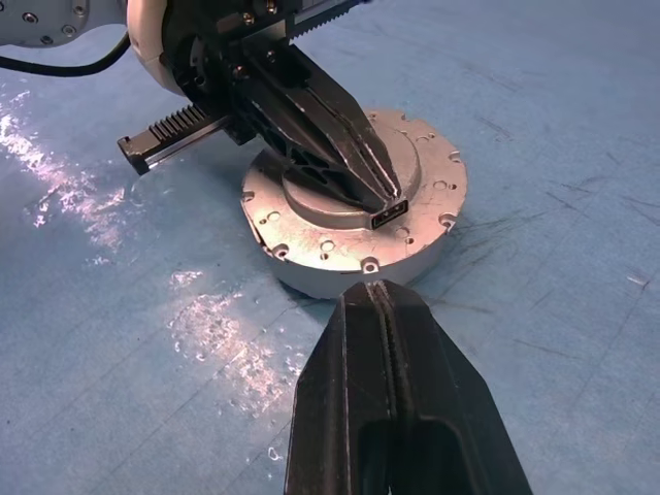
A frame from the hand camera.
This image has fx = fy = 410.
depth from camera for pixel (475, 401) Pixel (475, 401) lies at roughly 64 millimeters from the camera.
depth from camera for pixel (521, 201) Pixel (521, 201) lies at roughly 209 millimeters from the camera.
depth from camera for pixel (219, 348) Pixel (219, 348) lies at roughly 180 millimeters from the camera.
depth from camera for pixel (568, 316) Pixel (568, 316) lies at roughly 172 millimeters from the camera.
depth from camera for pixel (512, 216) Pixel (512, 216) lies at roughly 204 millimeters from the camera.
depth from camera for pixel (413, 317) Pixel (413, 317) lies at roughly 78 millimeters from the camera.
